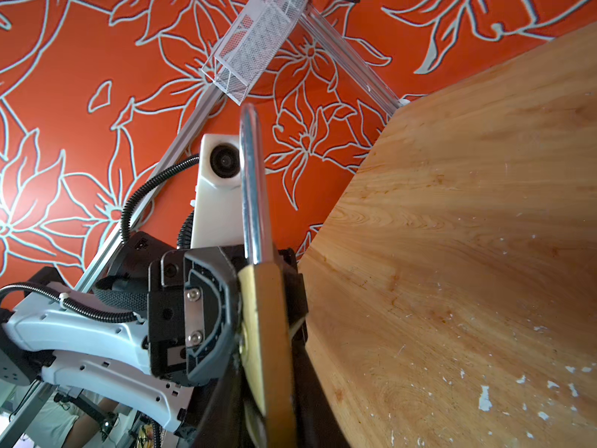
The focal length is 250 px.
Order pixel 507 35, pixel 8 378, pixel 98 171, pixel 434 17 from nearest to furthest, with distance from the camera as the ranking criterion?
pixel 8 378 → pixel 507 35 → pixel 434 17 → pixel 98 171

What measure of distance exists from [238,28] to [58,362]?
0.64 m

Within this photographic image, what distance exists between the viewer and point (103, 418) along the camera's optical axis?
1008 mm

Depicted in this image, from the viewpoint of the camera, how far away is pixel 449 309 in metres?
0.32

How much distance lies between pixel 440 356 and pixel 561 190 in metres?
0.21

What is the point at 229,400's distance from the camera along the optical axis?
6.5cm

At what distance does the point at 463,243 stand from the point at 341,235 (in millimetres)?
275

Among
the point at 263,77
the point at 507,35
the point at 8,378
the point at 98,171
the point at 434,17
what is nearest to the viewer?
the point at 8,378

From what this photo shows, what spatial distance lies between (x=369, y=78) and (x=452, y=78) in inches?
8.24

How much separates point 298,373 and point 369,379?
12.55 inches

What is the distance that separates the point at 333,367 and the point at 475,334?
0.651 ft

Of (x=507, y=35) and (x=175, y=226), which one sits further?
(x=175, y=226)

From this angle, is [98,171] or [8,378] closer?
[8,378]

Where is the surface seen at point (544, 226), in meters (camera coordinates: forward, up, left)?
(0.290, -0.002, -0.249)

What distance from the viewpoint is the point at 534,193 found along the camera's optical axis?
31.6 centimetres

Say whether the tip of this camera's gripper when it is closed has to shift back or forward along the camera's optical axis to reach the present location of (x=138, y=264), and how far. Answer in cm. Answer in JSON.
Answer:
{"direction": "forward", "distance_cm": 10.7}

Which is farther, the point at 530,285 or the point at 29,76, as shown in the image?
the point at 29,76

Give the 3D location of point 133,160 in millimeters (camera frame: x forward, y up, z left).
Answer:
(581, 149, 417)

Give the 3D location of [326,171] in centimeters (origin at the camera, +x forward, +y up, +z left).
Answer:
(75.1, 14.6, -7.7)

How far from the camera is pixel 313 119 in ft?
2.37

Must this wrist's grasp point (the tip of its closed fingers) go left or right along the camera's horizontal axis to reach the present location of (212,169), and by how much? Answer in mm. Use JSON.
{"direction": "left", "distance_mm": 44}

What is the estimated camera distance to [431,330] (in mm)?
316

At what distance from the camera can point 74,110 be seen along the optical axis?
0.53 meters

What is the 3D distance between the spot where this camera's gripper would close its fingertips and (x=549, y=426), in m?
0.24

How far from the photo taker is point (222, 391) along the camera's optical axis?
6.8 centimetres

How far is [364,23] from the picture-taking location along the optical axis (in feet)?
2.03

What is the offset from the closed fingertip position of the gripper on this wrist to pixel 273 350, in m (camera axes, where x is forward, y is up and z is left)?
(-0.024, 0.015, -0.005)
